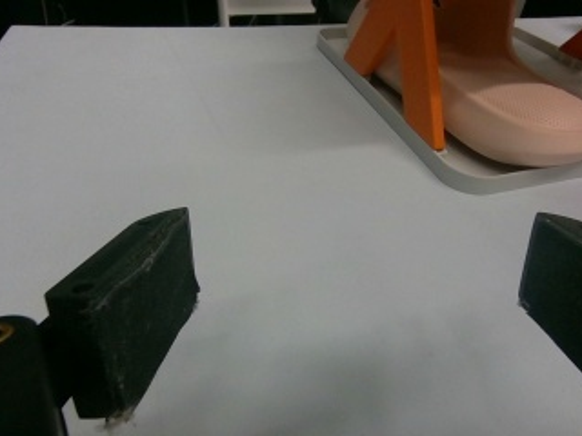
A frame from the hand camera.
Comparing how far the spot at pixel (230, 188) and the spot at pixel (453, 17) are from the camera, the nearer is the spot at pixel (230, 188).
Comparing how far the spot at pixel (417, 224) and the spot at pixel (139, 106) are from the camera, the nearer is the spot at pixel (417, 224).
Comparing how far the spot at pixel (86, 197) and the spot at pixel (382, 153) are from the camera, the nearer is the spot at pixel (86, 197).
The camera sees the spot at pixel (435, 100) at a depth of 219 millimetres.
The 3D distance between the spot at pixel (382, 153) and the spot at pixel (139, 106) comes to 168 millimetres.
